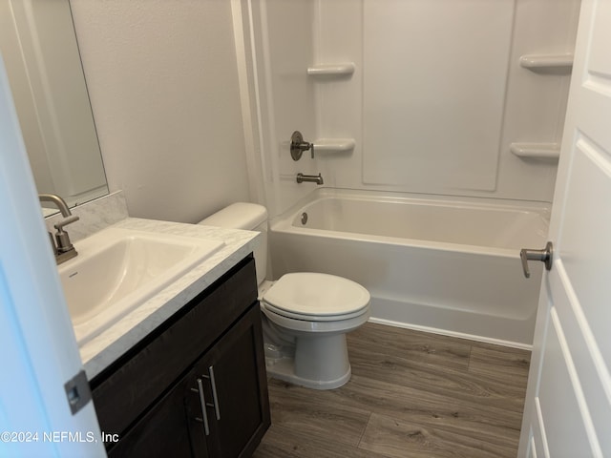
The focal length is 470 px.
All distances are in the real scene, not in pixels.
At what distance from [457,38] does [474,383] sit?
5.88ft

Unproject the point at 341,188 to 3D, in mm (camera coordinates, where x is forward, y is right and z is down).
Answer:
(3127, 240, -271)

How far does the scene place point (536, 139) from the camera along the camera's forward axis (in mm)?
2586

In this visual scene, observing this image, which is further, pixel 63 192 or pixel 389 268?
pixel 389 268

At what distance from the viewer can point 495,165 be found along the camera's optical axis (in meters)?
2.71

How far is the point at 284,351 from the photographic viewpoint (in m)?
2.25

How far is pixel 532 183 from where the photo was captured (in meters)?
2.66

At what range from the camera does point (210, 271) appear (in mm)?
1222

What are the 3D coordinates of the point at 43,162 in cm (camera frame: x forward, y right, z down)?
(140, -78, -20)

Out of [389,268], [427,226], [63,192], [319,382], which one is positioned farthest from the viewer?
[427,226]

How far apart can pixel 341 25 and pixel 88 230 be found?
1.97 meters

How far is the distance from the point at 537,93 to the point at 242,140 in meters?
1.59

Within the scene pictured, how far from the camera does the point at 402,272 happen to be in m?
2.42

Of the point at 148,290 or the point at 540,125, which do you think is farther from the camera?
the point at 540,125

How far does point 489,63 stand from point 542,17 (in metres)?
0.32

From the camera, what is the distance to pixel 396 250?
238 cm

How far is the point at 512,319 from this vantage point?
2258mm

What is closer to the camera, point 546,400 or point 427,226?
point 546,400

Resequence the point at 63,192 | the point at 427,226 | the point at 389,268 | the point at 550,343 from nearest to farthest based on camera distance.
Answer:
the point at 550,343 < the point at 63,192 < the point at 389,268 < the point at 427,226

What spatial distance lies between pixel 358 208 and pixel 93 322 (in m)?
2.26

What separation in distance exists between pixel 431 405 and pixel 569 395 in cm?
115

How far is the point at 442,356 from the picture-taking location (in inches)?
88.4

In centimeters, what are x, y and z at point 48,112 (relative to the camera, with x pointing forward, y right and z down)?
(139, -77, -35)
